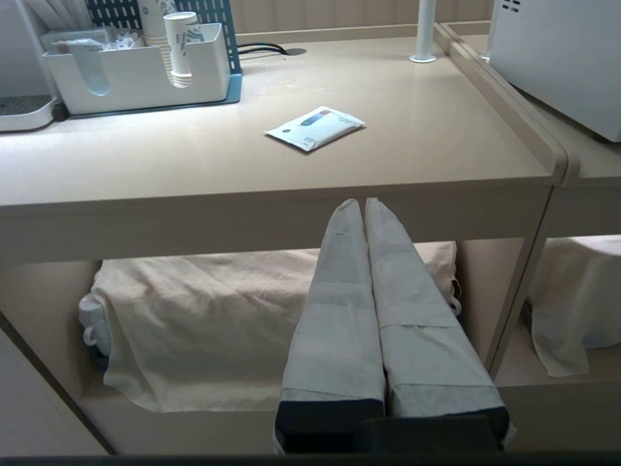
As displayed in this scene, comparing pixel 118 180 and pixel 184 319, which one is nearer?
pixel 118 180

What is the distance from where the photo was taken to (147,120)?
0.722 metres

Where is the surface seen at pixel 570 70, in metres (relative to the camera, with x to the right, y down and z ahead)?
(0.370, -0.231, 0.588)

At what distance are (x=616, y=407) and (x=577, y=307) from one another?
0.280m

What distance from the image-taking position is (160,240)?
576mm

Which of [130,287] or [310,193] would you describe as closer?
[310,193]

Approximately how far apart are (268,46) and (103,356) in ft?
2.648

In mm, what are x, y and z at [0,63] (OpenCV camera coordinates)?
(-533, -291, 747)

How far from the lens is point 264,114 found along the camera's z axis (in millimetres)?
709

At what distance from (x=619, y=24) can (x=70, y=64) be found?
0.795 metres

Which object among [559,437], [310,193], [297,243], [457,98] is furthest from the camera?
[559,437]

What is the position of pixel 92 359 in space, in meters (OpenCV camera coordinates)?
(-0.462, 0.268, 0.902)

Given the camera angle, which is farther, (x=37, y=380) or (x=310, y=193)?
(x=37, y=380)

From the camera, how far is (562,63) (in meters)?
0.599

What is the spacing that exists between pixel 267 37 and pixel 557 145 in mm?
779

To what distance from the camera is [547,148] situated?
51.5cm

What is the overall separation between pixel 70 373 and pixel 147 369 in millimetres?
142

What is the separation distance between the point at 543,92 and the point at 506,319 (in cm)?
37.1

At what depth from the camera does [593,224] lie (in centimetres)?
56.0

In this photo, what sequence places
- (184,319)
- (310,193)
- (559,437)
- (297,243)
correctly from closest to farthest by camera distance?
(310,193) → (297,243) → (184,319) → (559,437)

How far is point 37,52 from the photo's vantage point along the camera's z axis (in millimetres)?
720

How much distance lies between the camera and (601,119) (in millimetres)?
547

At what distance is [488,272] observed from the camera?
721 millimetres
